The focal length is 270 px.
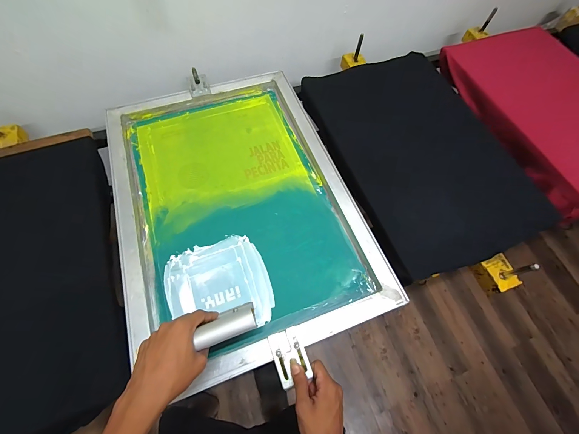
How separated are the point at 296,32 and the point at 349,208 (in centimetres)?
63.5

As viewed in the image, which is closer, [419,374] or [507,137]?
[507,137]

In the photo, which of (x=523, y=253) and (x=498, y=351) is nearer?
(x=498, y=351)

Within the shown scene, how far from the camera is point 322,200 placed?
0.586m

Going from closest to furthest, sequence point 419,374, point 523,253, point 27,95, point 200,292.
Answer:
1. point 200,292
2. point 27,95
3. point 419,374
4. point 523,253

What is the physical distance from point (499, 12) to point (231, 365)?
193.7 cm

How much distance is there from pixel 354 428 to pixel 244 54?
149.3 centimetres

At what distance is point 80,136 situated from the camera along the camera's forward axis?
0.664m

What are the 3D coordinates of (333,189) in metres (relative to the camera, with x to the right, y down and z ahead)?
(0.093, -0.059, 0.571)

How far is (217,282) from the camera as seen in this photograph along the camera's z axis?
506mm

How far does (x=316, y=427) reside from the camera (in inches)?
14.13

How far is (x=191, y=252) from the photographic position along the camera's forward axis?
528mm

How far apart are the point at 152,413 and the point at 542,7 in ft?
6.632

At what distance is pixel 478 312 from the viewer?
4.379 feet

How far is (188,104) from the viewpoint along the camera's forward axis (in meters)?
0.702

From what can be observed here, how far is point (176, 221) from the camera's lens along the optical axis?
55.8 centimetres

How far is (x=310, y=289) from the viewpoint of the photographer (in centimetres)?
50.7

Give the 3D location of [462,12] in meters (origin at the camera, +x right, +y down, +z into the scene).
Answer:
(0.610, -0.722, 0.941)

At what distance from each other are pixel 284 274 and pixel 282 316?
7.8 centimetres

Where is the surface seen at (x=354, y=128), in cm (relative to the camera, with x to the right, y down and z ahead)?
(18.6, -25.5, 76.7)

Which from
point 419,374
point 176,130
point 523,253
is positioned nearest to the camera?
point 176,130

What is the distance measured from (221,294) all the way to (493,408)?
1.422m

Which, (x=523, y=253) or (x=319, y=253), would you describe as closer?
(x=319, y=253)
